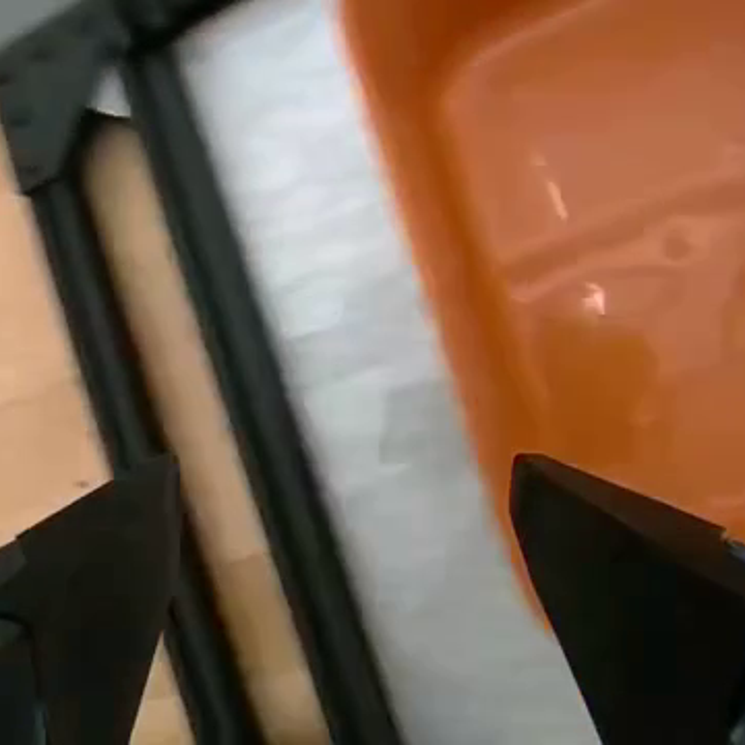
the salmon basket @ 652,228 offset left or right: 0.111 meters to the right
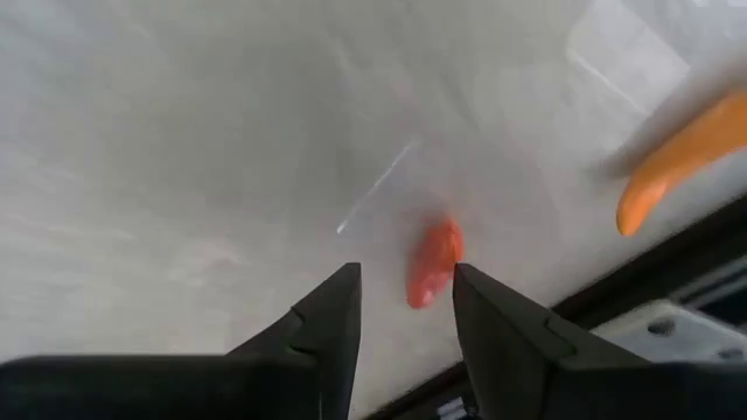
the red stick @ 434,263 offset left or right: 0.010 meters to the right
